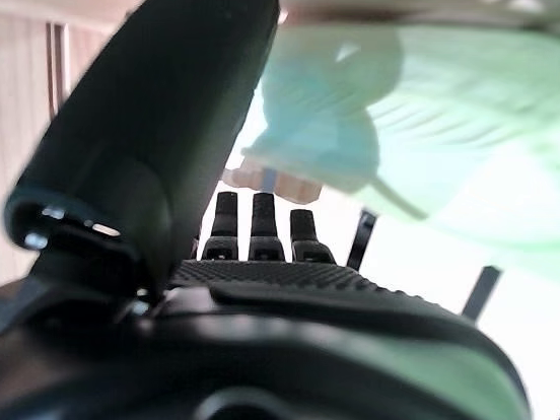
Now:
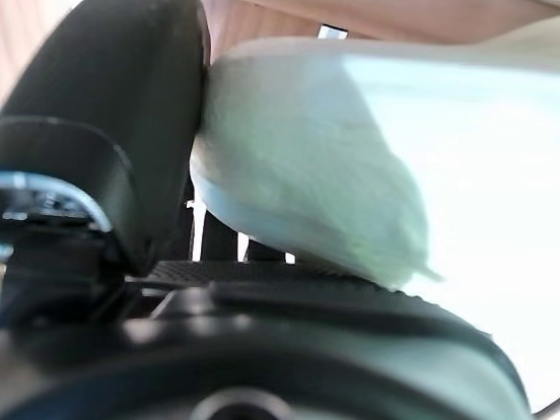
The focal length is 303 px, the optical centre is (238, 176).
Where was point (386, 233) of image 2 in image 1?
[304, 163]
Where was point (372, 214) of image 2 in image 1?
[294, 151]
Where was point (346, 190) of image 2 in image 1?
[277, 136]
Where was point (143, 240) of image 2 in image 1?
on the gripper
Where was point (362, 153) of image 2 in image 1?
[286, 116]
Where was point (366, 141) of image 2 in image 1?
[288, 109]
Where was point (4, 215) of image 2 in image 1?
on the gripper
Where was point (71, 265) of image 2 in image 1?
on the gripper
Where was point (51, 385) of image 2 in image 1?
on the gripper
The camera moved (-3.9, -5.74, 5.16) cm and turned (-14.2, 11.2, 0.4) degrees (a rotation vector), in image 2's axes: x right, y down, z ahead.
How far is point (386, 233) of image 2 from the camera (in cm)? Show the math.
Same point in image 1: (304, 163)
Lens distortion: small
Corrected for the turn = (304, 163) rotated by (14.2, -11.2, -0.4) degrees = (245, 86)
Disparity in y = 86 − 233 = -147 px
Pixels from centre = 86 − 176 = -90 px
Depth = (focal length × move down − pixels from centre × move ahead) / disparity = (303 × (-5.74) − (-90) × 5.16) / (-147) = (-1739.22 − (-464.4)) / (-147) = -1274.82 / (-147) = 8.7 cm
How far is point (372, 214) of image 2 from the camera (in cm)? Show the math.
Same point in image 1: (294, 151)
Lens distortion: small
Corrected for the turn = (294, 151) rotated by (14.2, -11.2, -0.4) degrees = (235, 73)
Disparity in y = 73 − 214 = -141 px
Pixels from centre = 73 − 176 = -103 px
Depth = (focal length × move down − pixels from centre × move ahead) / disparity = (303 × (-5.74) − (-103) × 5.16) / (-141) = (-1739.22 − (-531.48)) / (-141) = -1207.74 / (-141) = 8.6 cm
